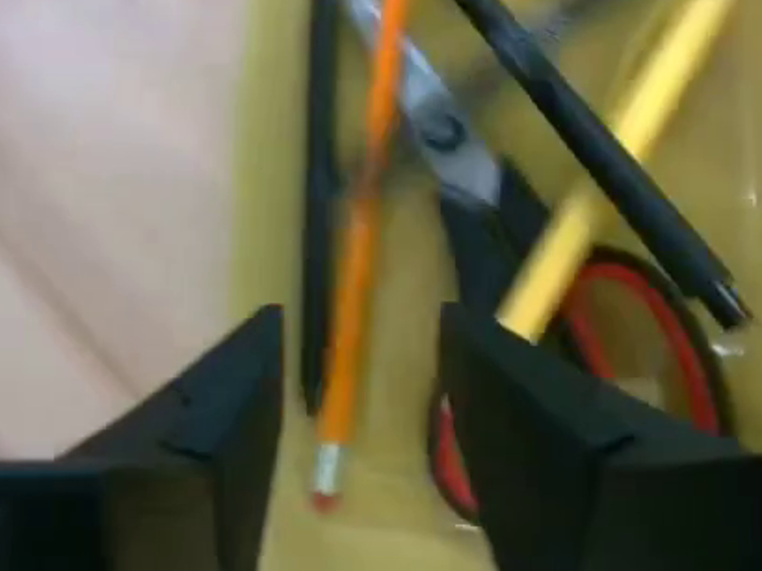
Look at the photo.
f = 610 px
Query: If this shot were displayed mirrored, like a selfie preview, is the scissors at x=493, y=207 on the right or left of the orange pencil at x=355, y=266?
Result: left
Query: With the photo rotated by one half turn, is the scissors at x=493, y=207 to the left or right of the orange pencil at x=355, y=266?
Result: left
